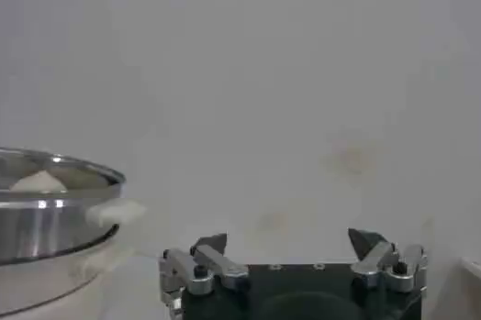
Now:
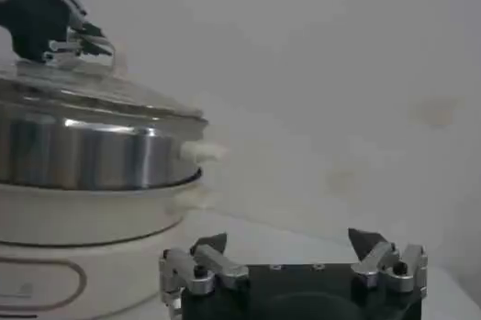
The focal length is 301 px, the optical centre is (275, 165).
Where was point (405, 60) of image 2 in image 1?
[323, 114]
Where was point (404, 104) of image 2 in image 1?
[324, 152]
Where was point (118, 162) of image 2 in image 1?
[13, 236]
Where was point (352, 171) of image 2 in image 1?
[279, 215]
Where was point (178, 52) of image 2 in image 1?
[113, 99]
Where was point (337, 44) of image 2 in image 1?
[263, 98]
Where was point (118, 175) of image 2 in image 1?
[13, 248]
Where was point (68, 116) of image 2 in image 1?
out of view
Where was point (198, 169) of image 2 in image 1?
[110, 229]
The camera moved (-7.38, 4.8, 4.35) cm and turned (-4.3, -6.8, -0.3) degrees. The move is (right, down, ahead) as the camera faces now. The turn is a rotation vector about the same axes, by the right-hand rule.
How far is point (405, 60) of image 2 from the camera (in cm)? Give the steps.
In image 1: (323, 114)
Lens distortion: small
Without the rotation = (323, 114) rotated by (4.3, 6.8, 0.3) degrees = (362, 89)
Disparity in x = 362 - 405 = -43 px
Pixels from centre = 362 - 275 = 87 px
Depth = (focal length * move right - pixels from centre * move ahead) / disparity = (301 * (-7.38) - 87 * 4.35) / (-43) = (-2221.38 - 378.45) / (-43) = -2599.83 / (-43) = 60.5 cm
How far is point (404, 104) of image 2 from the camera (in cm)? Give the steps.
In image 1: (324, 152)
Lens distortion: small
Without the rotation = (324, 152) rotated by (4.3, 6.8, 0.3) degrees = (362, 129)
Disparity in x = 362 - 404 = -42 px
Pixels from centre = 362 - 275 = 87 px
Depth = (focal length * move right - pixels from centre * move ahead) / disparity = (301 * (-7.38) - 87 * 4.35) / (-42) = (-2221.38 - 378.45) / (-42) = -2599.83 / (-42) = 61.9 cm
